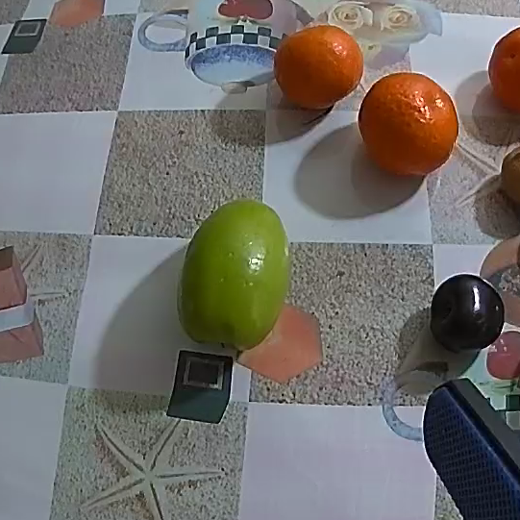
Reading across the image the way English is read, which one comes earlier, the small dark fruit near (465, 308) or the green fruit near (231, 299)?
The green fruit.

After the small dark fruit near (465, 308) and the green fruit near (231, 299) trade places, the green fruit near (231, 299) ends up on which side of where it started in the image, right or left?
Right.

